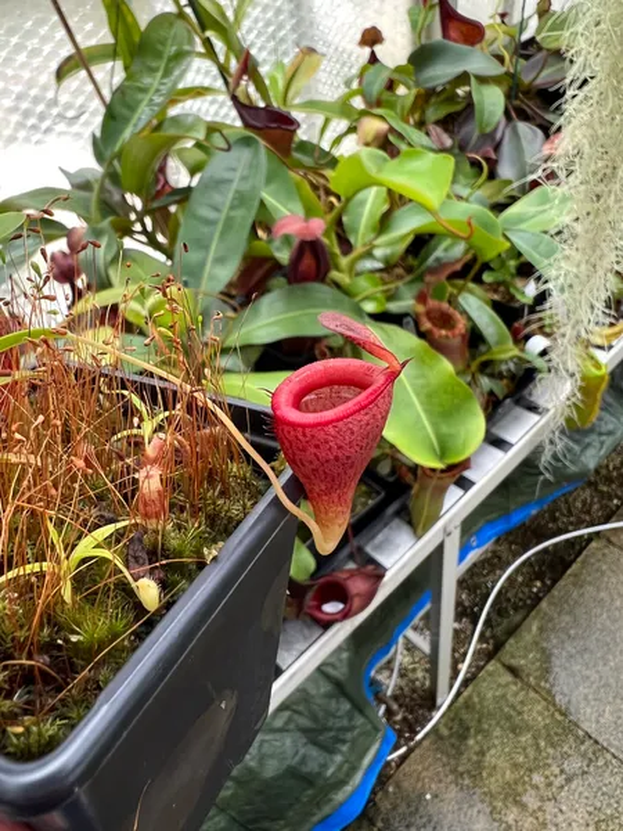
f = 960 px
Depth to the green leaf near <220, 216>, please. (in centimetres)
65 centimetres
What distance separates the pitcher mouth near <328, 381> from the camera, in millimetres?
437 millimetres
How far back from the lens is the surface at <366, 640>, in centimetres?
89 centimetres
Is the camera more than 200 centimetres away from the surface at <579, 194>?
no
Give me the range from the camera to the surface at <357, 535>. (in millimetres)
763 millimetres
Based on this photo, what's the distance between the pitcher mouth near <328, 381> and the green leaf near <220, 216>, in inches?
10 inches
